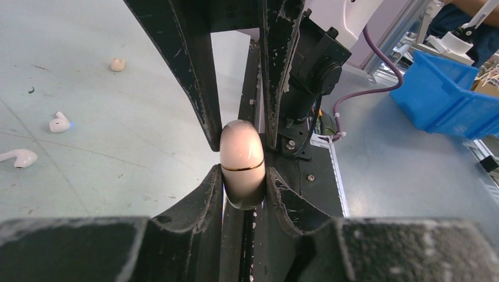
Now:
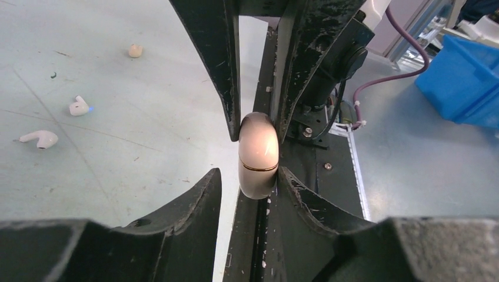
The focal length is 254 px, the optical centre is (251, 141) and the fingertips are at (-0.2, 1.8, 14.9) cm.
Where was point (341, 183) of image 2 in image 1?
[324, 194]
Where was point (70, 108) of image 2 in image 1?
[50, 125]
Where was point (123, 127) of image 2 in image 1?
[106, 143]
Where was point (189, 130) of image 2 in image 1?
[174, 145]
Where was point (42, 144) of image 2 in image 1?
[20, 164]
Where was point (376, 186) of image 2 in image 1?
[357, 196]
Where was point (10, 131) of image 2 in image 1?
out of view
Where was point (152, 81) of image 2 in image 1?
[135, 96]
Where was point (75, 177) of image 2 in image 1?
[56, 196]
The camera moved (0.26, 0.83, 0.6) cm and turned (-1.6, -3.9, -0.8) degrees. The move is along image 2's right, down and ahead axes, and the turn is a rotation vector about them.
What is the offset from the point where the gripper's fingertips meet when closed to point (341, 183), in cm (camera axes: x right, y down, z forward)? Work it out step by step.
Same point in image 1: (324, 194)
Lens distortion: small
Corrected for the turn = (324, 194) rotated by (1.6, 3.9, 0.8) degrees = (342, 189)
Shift in y = 189 - 183 = 6 px, too small to triangulate
Depth by eye ≈ 32.1 cm
Right of the camera = (x - centre x) × depth / focal length = (341 - 251) × 32.1 / 254 = 11.4 cm
Down from the camera = (y - centre y) × depth / focal length = (183 - 141) × 32.1 / 254 = 5.3 cm
From the fingertips = (right, down, depth) - fingertips = (11.4, 5.3, 32.1) - (-0.2, 1.8, 14.9) = (11.6, 3.5, 17.2) cm
Would closing now pinch that exact spot? no
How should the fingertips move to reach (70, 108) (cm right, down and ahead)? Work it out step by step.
Same point in image 1: (50, 125)
Lens distortion: small
Corrected for the turn = (50, 125) rotated by (1.6, 3.9, 0.8) degrees = (77, 116)
Shift in y = 116 - 108 = 8 px, too small to triangulate
Depth by eye ≈ 27.4 cm
Right of the camera ≈ -19.7 cm
Down from the camera ≈ -3.6 cm
From the fingertips = (right, down, depth) - fingertips = (-19.7, -3.6, 27.4) - (-0.2, 1.8, 14.9) = (-19.5, -5.4, 12.5) cm
Would closing now pinch that exact spot? no
